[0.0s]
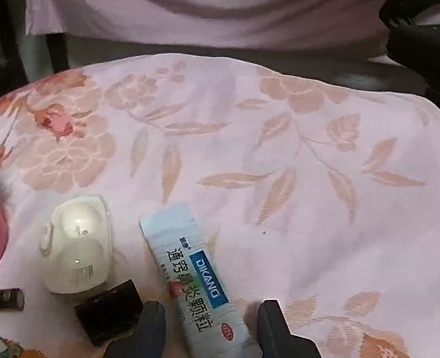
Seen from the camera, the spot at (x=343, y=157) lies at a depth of 162 mm.
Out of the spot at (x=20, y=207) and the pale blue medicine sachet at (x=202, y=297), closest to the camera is the pale blue medicine sachet at (x=202, y=297).
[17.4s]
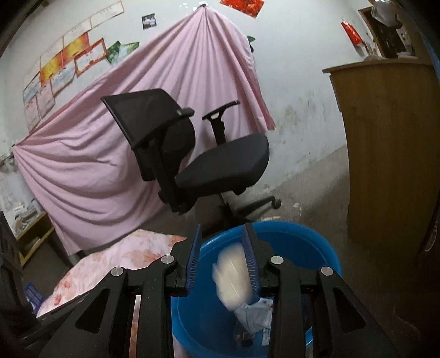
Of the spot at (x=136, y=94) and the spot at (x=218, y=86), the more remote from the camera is the spot at (x=218, y=86).
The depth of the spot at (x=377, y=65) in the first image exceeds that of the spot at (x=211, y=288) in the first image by 741 mm.
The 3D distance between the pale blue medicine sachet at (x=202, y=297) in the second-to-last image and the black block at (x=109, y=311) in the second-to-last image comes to 35 mm.
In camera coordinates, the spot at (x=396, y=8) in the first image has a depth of 539 mm.
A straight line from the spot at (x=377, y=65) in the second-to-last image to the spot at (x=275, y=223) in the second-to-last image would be 905 mm long.
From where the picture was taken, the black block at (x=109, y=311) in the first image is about 111 mm away.
